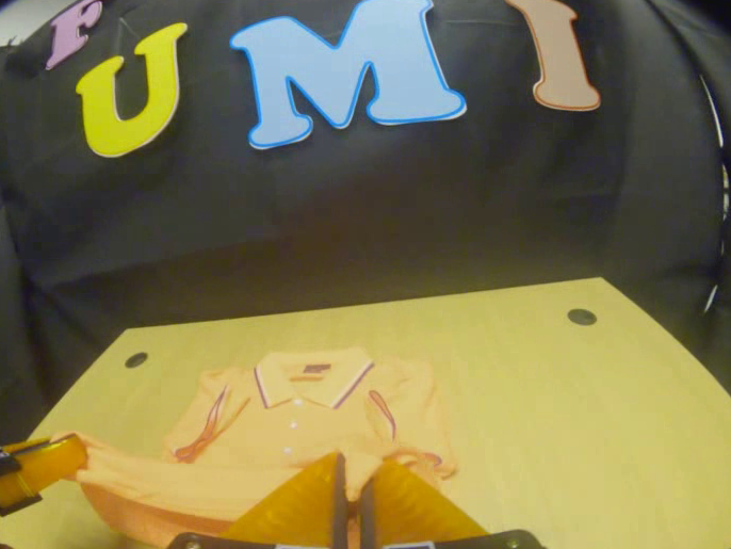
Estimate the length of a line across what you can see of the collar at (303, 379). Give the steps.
Real size ≈ 15.2 cm
Endpoints: (257, 382), (363, 376)
Size in the image = √((363 - 257)² + (382 - 376)²) = 106 px
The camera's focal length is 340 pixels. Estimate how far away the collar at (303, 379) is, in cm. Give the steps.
Distance from the camera = focal length · real size / size in the image = 340 · 15.2 / 106 = 48.8 cm
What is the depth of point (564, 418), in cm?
33.0
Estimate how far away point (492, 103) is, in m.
0.40
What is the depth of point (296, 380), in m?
0.47
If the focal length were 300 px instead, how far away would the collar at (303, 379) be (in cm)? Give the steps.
Distance from the camera = focal length · real size / size in the image = 300 · 15.2 / 106 = 43.0 cm
